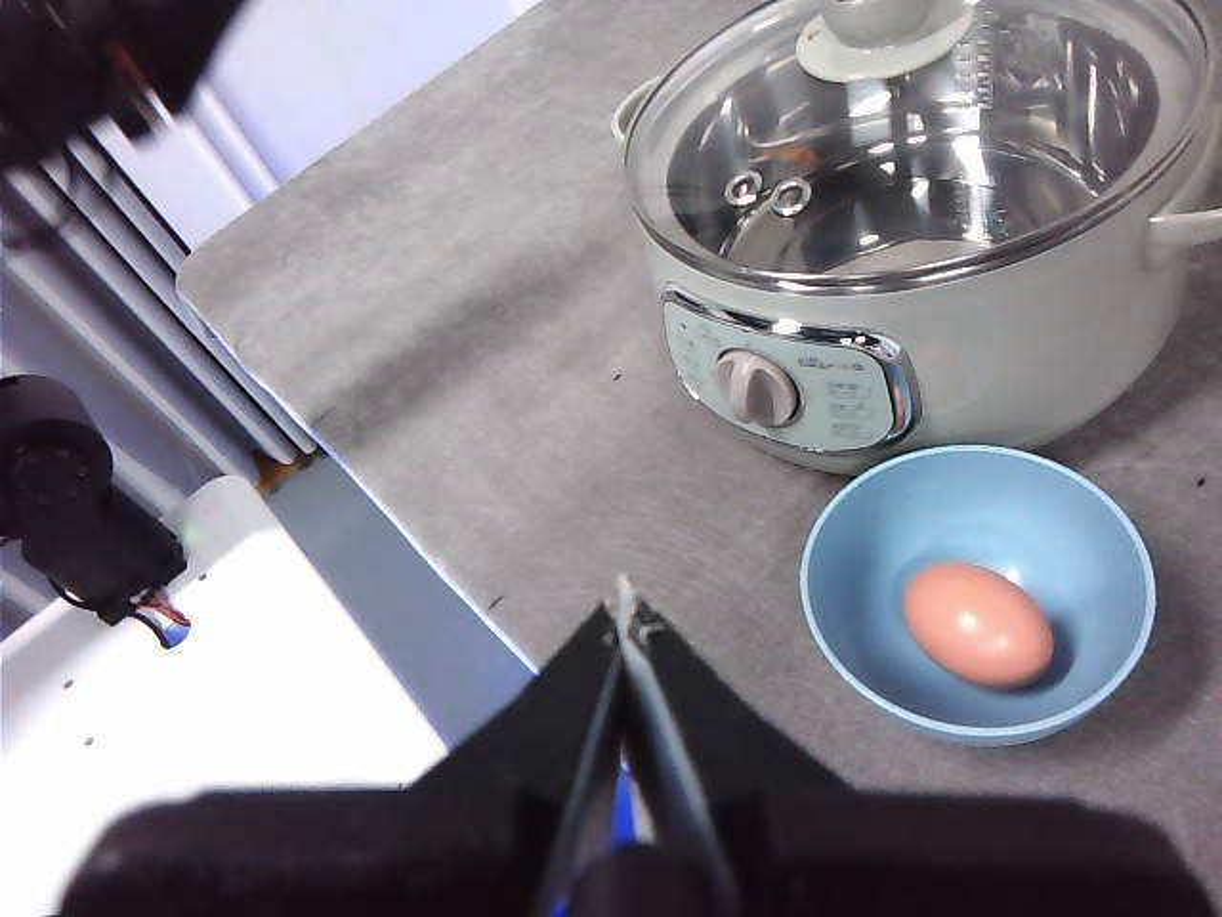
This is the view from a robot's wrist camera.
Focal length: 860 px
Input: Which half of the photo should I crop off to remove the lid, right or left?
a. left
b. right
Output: b
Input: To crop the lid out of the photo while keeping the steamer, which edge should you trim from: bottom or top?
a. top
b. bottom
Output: a
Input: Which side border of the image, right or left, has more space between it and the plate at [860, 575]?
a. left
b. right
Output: a
